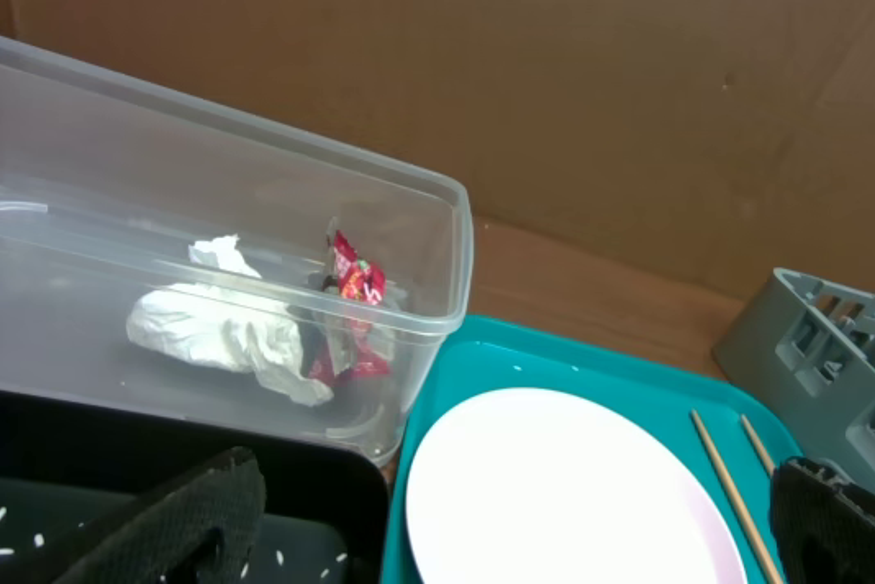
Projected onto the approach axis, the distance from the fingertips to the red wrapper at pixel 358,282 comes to 267 millimeters.
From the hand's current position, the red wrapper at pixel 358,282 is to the left.
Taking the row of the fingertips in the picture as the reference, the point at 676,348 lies above it.
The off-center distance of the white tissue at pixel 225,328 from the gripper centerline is 154 millimeters left.
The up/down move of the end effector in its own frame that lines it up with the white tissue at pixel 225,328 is 69 millimeters down.
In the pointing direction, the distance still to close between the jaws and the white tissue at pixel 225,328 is 170 millimeters.
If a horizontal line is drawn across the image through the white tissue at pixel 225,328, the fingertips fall below it.
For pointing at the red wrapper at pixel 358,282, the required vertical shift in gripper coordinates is down.
